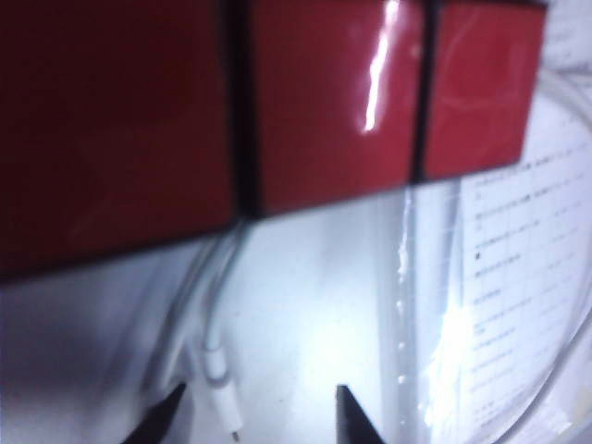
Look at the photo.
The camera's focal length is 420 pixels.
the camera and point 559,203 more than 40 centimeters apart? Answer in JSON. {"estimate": false}
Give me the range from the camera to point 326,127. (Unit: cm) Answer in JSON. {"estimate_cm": 3.4}
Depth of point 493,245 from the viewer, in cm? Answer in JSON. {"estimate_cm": 14.0}
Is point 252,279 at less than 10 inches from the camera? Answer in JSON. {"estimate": true}
